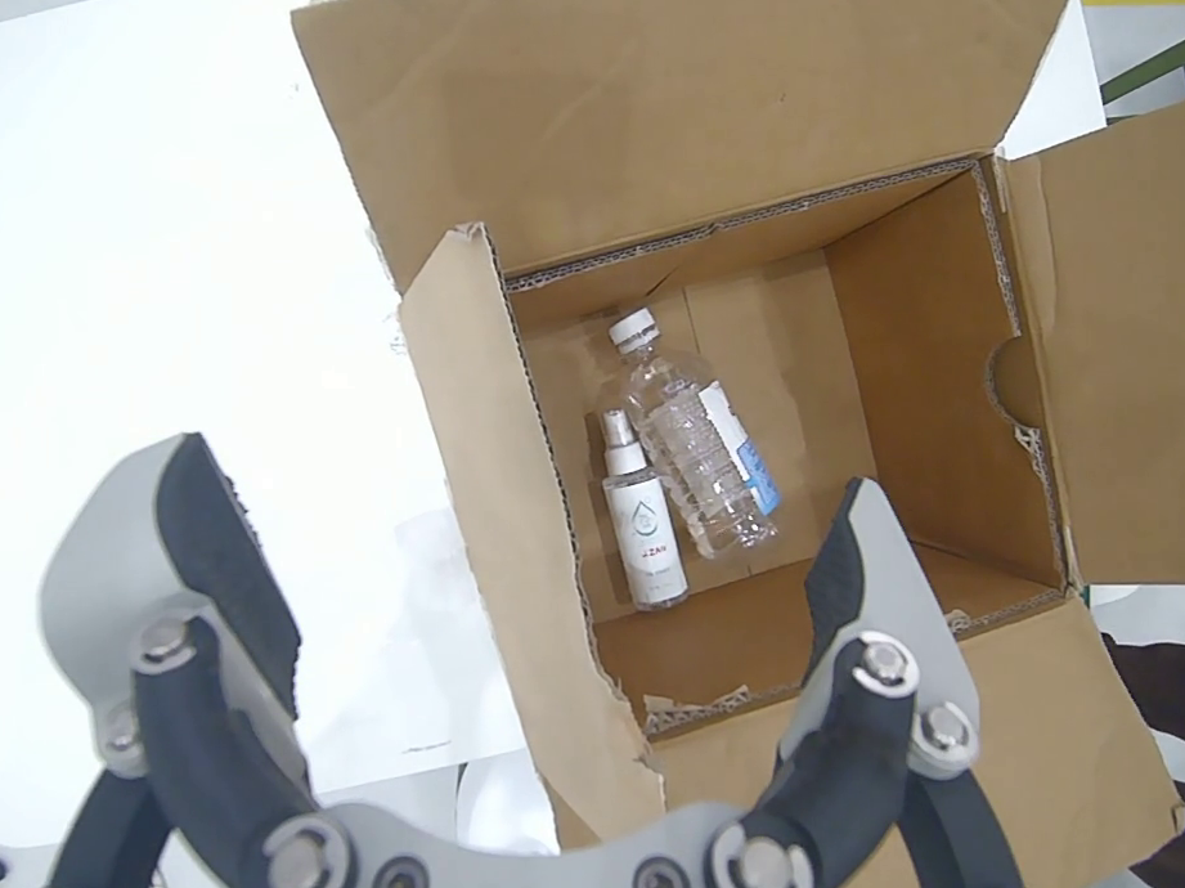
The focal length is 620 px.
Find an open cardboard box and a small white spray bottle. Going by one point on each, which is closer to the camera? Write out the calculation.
Open cardboard box: pixel (703, 80), depth ≈ 23.1 cm
Small white spray bottle: pixel (640, 528), depth ≈ 41.6 cm
Comparison: 23.1 < 41.6
Closer to the camera: open cardboard box
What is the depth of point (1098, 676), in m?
0.297
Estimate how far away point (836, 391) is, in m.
0.454
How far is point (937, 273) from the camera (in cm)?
35.3
